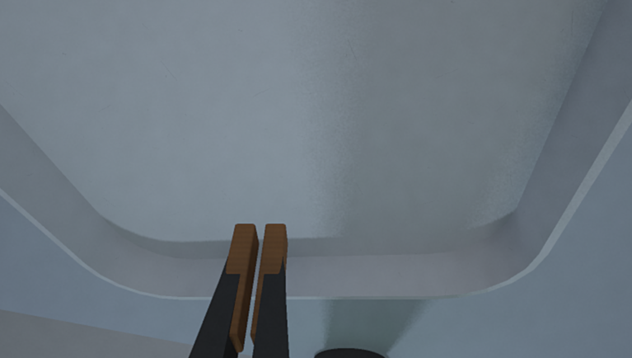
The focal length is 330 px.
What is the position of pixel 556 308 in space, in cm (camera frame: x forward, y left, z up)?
(28.0, -20.2, -10.8)

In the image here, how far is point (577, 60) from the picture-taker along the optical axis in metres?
0.13

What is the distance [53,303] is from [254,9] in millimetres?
379

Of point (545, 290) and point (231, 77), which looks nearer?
point (231, 77)

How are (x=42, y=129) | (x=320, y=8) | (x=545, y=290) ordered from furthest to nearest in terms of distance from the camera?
(x=545, y=290), (x=42, y=129), (x=320, y=8)

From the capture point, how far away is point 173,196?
0.20 metres

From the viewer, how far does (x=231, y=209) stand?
0.684ft

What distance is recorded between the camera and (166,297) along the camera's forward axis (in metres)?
0.23

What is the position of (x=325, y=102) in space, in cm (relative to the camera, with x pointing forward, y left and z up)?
(15.2, -0.4, 3.5)

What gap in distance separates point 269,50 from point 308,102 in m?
0.03

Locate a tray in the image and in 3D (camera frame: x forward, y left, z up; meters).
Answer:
[301, 125], at (0.162, 0.007, 0.026)

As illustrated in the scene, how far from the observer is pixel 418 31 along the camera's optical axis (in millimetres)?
129

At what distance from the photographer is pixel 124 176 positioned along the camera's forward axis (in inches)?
7.61

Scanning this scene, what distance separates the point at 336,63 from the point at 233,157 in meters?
0.08

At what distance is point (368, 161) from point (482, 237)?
10.0 cm

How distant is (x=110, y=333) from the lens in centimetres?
213.2

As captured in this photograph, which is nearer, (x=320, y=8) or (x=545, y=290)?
(x=320, y=8)

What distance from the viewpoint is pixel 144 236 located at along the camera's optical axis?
235mm
